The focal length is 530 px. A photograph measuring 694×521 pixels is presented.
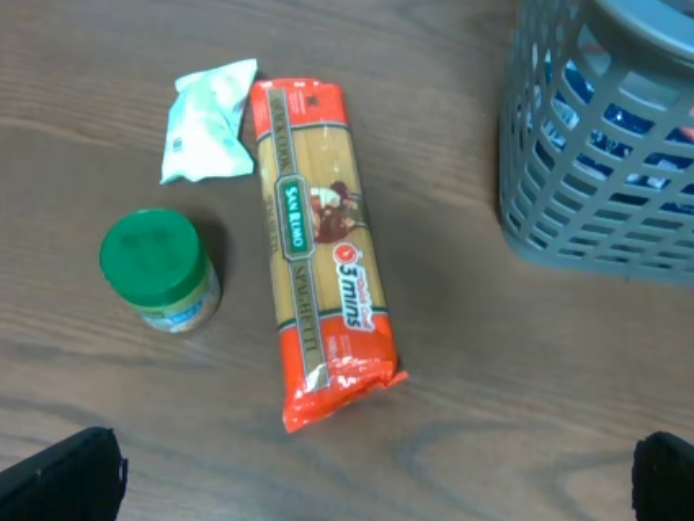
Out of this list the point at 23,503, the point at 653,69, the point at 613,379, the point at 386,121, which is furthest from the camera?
the point at 386,121

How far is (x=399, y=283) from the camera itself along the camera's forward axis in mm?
449

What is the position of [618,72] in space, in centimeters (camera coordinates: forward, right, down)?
(24.3, 12.8, -8.8)

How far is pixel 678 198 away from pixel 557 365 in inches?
6.58

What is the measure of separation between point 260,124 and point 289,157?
0.164 ft

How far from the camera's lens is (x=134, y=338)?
42.1 centimetres

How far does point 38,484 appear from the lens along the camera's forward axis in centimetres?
7.6

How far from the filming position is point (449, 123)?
20.62 inches

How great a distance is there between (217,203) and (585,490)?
378mm

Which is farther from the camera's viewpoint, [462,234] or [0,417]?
[462,234]

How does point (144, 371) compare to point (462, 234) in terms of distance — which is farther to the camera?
point (462, 234)

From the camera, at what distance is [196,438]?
0.390 m

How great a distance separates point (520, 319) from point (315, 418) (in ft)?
0.617

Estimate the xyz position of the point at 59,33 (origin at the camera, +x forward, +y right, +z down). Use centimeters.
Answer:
(55.6, -29.2, -23.1)

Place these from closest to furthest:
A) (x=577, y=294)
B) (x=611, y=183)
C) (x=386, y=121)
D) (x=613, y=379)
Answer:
1. (x=611, y=183)
2. (x=613, y=379)
3. (x=577, y=294)
4. (x=386, y=121)

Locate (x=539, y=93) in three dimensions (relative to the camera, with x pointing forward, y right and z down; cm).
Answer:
(33.4, 12.3, -10.6)

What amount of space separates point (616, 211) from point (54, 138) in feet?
1.576

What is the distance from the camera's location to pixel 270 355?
41.8cm

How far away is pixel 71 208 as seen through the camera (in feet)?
1.538

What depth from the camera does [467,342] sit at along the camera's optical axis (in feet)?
1.405

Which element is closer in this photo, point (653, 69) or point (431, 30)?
point (653, 69)

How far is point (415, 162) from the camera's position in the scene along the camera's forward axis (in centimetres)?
50.2

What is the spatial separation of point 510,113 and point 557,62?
144 mm
